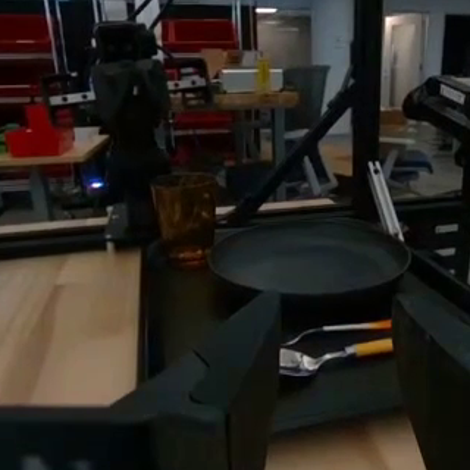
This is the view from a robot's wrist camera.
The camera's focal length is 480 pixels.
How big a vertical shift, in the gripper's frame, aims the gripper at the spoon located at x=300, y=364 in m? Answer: 0.195 metres down.
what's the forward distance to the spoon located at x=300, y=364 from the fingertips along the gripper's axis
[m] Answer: 0.261 metres.
